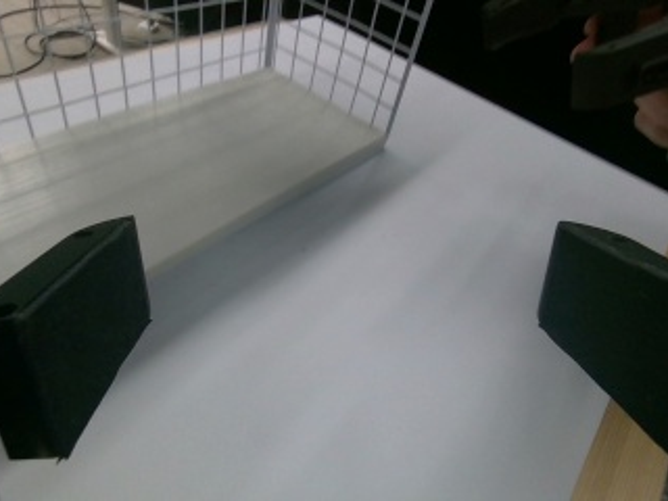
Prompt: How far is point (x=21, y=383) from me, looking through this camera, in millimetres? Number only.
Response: 61

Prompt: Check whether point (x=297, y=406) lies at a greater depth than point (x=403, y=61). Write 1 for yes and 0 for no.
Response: 0

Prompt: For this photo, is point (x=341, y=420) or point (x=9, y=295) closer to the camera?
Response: point (x=9, y=295)

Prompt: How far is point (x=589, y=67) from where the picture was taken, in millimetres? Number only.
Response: 175

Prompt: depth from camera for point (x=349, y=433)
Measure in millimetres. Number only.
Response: 225

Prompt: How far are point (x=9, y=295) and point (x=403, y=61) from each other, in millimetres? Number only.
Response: 582

